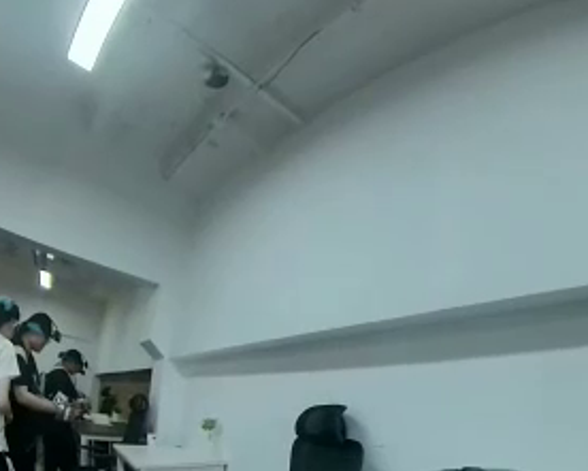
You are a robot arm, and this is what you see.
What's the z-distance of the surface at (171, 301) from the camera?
I'd say 318.6 cm.
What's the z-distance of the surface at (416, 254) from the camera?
I'd say 116.1 cm.
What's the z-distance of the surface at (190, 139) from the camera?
I'd say 309.4 cm.
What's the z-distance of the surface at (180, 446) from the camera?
I'd say 243.5 cm.
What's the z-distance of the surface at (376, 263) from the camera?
I'd say 131.0 cm.
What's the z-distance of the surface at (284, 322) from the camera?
I'd say 165.2 cm.
